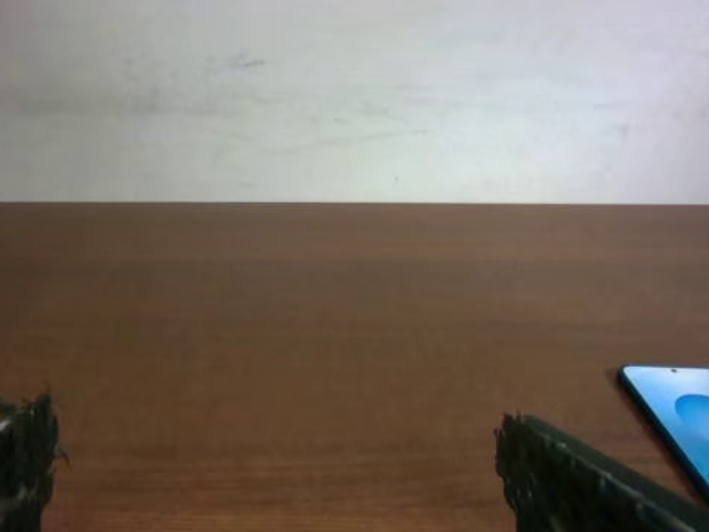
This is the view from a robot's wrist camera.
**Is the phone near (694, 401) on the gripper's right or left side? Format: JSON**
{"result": "right"}

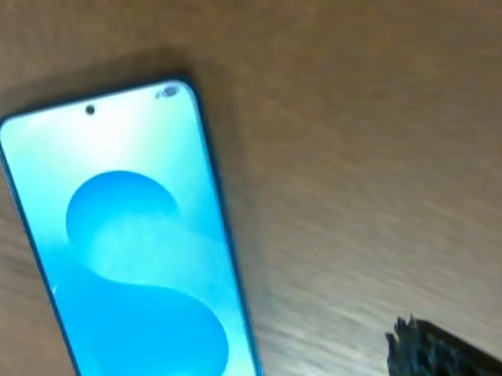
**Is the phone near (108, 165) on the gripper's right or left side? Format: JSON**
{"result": "left"}

